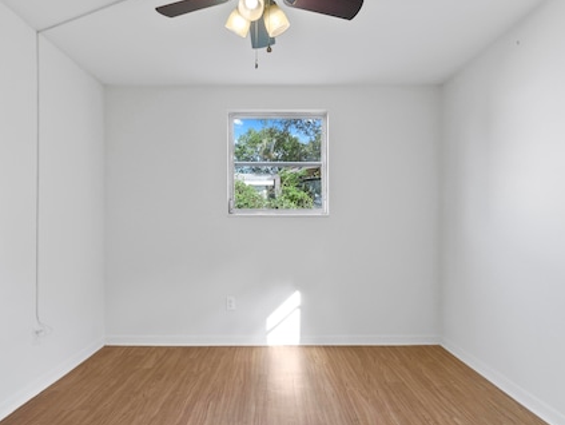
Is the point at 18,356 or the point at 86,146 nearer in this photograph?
the point at 18,356

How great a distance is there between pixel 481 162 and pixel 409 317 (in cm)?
161

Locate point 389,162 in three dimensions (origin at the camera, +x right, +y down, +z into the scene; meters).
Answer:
(1.03, -0.48, 4.16)

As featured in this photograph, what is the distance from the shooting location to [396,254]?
4135 millimetres

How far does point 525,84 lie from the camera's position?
2.82 metres

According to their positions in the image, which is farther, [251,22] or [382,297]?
[382,297]

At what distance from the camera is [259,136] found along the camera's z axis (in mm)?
4239

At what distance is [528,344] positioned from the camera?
2729 millimetres

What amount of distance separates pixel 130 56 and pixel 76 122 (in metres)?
0.71

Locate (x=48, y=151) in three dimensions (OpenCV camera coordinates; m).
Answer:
(-1.70, -0.44, 3.07)

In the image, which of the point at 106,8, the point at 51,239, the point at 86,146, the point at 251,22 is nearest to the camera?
the point at 251,22

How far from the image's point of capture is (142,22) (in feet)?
9.17

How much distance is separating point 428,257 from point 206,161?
2.32 metres

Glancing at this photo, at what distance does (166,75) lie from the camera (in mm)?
3814

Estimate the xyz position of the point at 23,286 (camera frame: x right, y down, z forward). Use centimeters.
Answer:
(-169, 48, 274)

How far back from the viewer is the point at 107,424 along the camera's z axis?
7.90 ft

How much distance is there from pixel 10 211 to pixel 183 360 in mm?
1803

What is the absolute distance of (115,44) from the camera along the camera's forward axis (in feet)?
10.3

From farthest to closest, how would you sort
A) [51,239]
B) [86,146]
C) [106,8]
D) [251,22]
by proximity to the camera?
1. [86,146]
2. [51,239]
3. [106,8]
4. [251,22]

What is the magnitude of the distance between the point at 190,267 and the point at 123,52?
195 cm

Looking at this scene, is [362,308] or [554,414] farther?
[362,308]

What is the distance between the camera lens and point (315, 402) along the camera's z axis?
271cm

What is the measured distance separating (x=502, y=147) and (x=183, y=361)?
298cm
